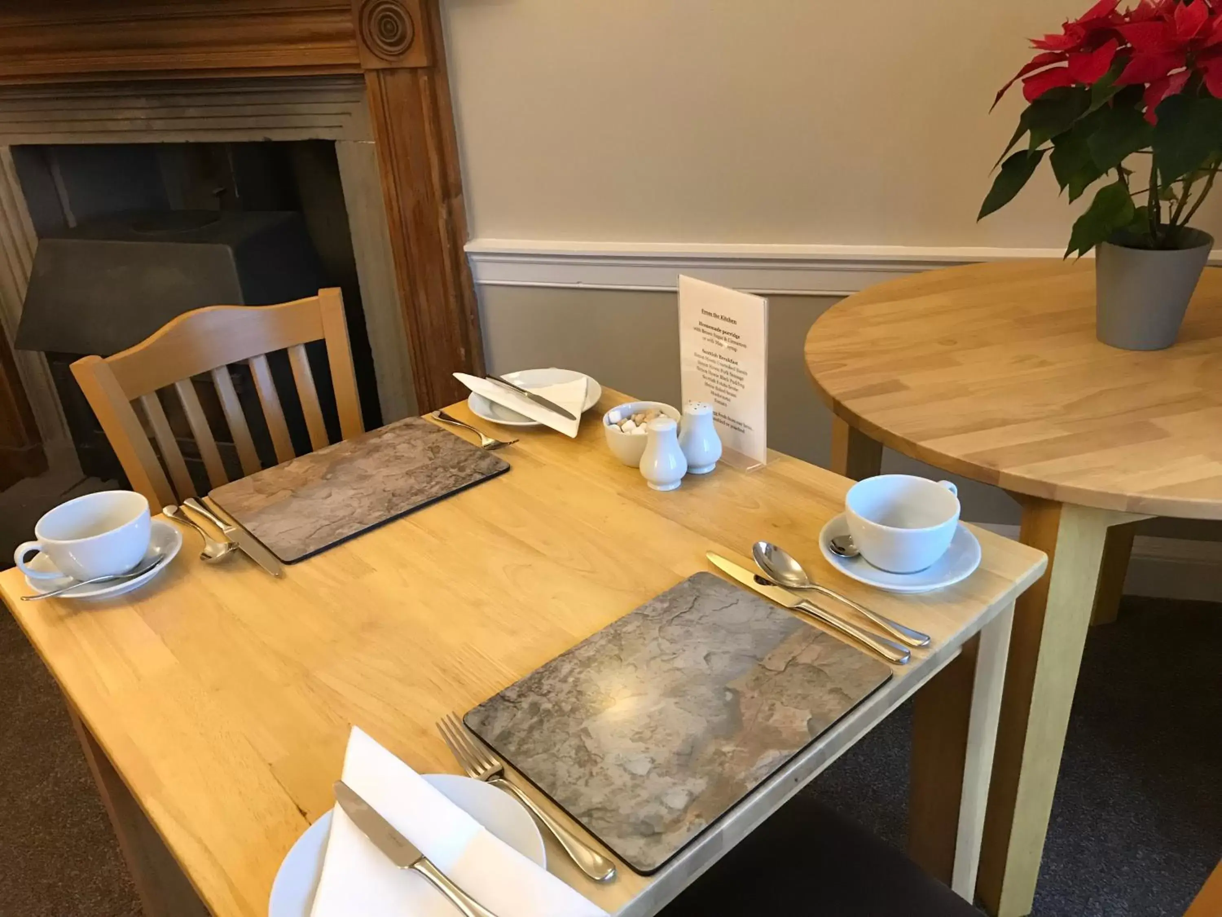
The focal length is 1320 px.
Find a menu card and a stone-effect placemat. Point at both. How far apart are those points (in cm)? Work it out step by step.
Menu card: at (726, 364), depth ≈ 124.3 cm
Stone-effect placemat: at (675, 713), depth ≈ 95.1 cm
Offset in the image plane ≈ 27.9 cm
Depth offset = 124.3 − 95.1 = 29.2 cm
Distance = √(offset in the image plane² + depth offset²) = √(27.9² + 29.2²) = 40.4 cm
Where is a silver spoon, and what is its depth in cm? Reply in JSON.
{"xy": [802, 581], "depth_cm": 107.4}
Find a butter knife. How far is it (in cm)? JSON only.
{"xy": [810, 610], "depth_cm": 104.3}
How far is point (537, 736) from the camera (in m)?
0.944
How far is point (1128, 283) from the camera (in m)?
1.362
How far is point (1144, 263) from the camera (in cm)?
133.5
